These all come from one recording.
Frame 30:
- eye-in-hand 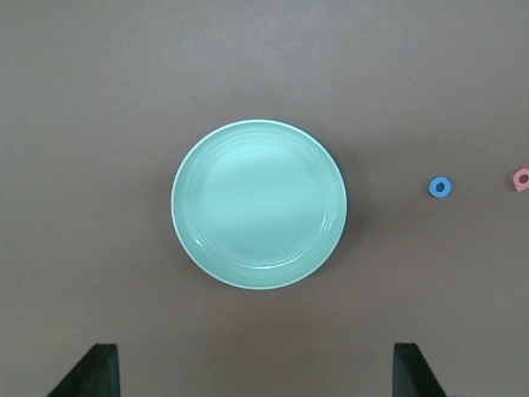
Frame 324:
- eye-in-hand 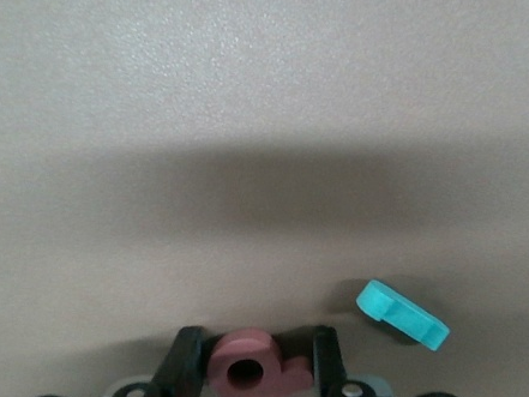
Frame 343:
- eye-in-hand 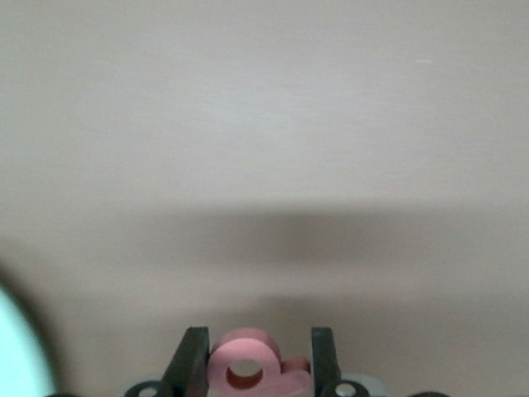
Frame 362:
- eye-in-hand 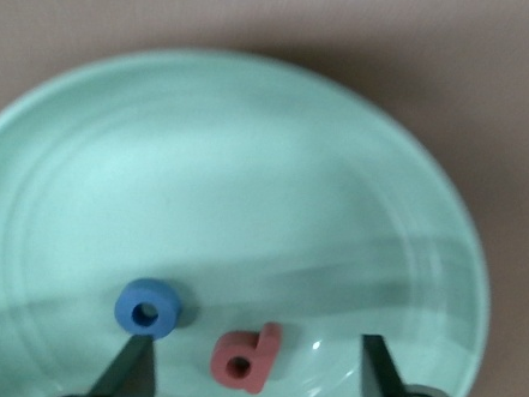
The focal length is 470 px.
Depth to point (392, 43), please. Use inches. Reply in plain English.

It's about 6.0 inches away.

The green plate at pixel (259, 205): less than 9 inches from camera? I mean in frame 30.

no

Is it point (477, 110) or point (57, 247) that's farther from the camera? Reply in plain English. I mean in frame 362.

Point (57, 247) is deeper.

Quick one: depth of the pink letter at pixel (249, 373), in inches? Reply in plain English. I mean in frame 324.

It's roughly 6.3 inches from the lens.

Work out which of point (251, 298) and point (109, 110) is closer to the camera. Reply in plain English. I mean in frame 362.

The closer one is point (109, 110).

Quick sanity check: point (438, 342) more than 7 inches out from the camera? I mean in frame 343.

yes

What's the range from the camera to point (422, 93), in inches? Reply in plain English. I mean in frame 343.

Close to 9.7 inches.

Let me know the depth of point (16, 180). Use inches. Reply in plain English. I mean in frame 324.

I'd say 5.9 inches.

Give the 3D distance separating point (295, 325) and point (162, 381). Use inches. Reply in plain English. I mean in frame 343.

Close to 5.6 inches.

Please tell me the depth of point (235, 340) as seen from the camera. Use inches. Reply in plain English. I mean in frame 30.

Looks like 23.4 inches.

